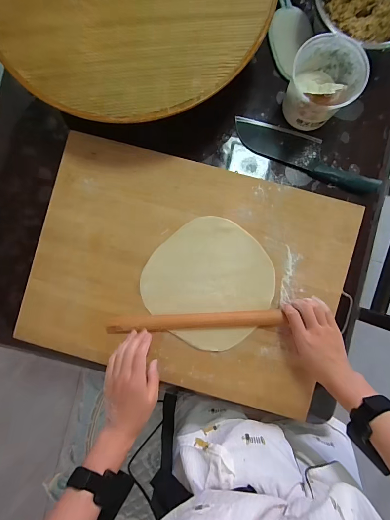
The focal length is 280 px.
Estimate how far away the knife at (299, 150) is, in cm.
52.3
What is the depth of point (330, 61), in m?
0.426
